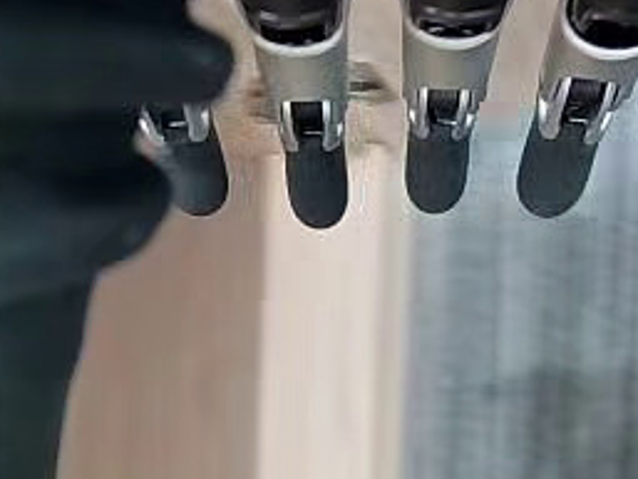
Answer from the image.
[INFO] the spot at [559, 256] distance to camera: 64.8 cm.
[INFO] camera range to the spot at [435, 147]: 17.6 cm.
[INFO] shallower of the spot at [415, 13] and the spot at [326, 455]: The spot at [415, 13].
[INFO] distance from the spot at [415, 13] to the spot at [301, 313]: 52.7 cm.
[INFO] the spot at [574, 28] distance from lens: 13.5 cm.
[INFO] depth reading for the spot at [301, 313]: 65.4 cm.
